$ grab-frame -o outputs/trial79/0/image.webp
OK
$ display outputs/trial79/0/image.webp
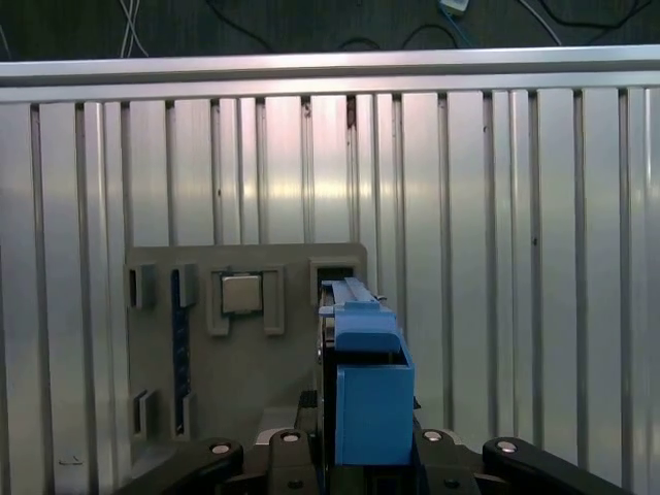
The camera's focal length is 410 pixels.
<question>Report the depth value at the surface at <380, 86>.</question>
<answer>Approximately 35.8 centimetres.</answer>
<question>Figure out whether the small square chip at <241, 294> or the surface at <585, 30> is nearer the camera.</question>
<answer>The small square chip at <241, 294>.</answer>
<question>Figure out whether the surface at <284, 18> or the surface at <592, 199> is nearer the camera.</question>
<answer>The surface at <592, 199>.</answer>
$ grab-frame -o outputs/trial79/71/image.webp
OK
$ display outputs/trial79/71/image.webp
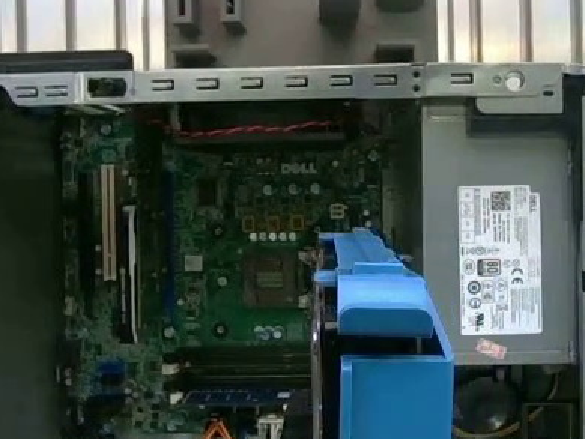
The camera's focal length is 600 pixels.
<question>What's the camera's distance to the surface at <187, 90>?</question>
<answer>Approximately 29.5 centimetres.</answer>
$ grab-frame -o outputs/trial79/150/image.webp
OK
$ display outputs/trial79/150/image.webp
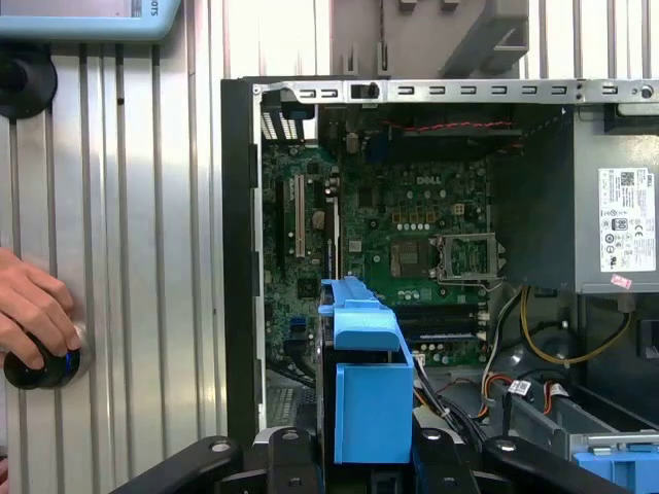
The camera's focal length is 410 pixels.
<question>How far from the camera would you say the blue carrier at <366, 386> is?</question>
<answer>Approximately 10.8 centimetres.</answer>
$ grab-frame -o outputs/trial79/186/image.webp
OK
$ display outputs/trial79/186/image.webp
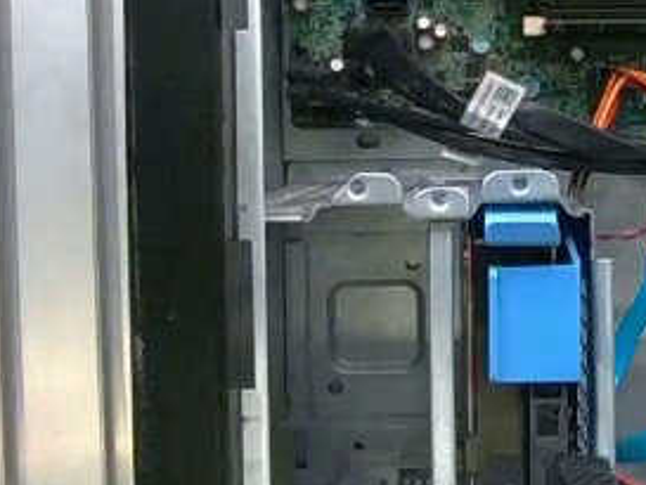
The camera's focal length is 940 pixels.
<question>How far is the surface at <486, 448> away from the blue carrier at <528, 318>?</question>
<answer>Approximately 3.3 centimetres.</answer>
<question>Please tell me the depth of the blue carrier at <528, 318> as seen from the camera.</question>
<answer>Approximately 21.0 centimetres.</answer>
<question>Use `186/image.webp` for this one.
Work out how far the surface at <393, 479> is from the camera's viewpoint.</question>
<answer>Approximately 36.7 centimetres.</answer>
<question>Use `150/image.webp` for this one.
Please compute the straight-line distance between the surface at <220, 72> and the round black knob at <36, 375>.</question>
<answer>Approximately 37.1 centimetres.</answer>
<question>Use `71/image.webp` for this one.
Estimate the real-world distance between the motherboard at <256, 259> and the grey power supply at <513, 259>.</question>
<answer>Approximately 20.7 centimetres.</answer>
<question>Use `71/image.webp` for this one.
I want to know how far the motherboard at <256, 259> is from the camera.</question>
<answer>Approximately 45.5 centimetres.</answer>
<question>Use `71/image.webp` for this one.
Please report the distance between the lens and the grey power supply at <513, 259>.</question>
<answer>Approximately 30.4 centimetres.</answer>
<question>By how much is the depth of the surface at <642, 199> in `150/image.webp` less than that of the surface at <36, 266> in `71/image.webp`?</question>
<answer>11.2 centimetres.</answer>
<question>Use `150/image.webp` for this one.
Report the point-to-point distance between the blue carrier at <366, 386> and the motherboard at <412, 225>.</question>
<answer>Approximately 34.0 centimetres.</answer>
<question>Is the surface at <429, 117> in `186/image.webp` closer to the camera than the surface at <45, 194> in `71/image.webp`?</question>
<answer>Yes.</answer>
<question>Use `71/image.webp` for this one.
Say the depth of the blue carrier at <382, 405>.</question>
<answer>Approximately 10.8 centimetres.</answer>
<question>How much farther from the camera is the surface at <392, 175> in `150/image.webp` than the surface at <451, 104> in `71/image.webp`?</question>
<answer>13.9 centimetres.</answer>
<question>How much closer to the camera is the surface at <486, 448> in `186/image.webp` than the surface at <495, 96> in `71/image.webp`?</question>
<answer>6.9 centimetres.</answer>
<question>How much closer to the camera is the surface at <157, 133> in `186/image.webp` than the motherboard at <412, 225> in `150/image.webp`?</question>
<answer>23.4 centimetres.</answer>
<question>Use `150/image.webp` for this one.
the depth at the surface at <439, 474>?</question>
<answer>Approximately 9.1 centimetres.</answer>
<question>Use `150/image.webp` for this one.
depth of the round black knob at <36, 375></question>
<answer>Approximately 40.4 centimetres.</answer>
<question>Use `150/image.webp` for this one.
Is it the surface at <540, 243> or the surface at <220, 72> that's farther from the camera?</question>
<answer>The surface at <220, 72>.</answer>
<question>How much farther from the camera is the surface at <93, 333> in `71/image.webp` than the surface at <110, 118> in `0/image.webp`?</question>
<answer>10.8 centimetres.</answer>
